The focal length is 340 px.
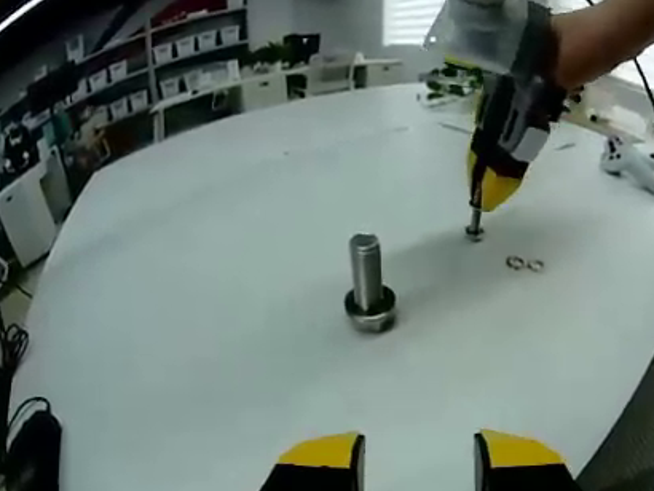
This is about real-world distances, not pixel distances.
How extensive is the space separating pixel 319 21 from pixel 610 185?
5732 millimetres

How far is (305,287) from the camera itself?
0.284 metres

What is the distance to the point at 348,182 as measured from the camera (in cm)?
45.4

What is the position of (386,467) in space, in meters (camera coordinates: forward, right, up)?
(0.150, 0.026, -0.118)

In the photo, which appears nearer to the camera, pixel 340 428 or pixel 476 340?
pixel 340 428

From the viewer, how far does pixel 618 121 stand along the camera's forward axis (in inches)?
33.73

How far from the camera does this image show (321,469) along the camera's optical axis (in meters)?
0.077

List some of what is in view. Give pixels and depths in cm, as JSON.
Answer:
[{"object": "stud", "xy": [474, 222], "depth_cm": 30.2}]

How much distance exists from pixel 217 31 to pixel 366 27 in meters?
2.481

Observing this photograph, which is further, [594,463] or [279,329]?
[279,329]

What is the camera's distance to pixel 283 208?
41.6 centimetres

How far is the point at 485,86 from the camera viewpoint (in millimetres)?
253

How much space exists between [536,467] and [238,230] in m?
0.369

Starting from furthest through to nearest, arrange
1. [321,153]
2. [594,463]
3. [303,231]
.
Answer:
[321,153], [303,231], [594,463]

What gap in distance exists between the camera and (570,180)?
41.3cm

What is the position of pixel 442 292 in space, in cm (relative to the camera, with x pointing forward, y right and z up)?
(25.5, 9.1, -3.7)

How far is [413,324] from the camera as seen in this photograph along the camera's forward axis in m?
0.233

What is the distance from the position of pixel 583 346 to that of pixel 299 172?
1.429 ft
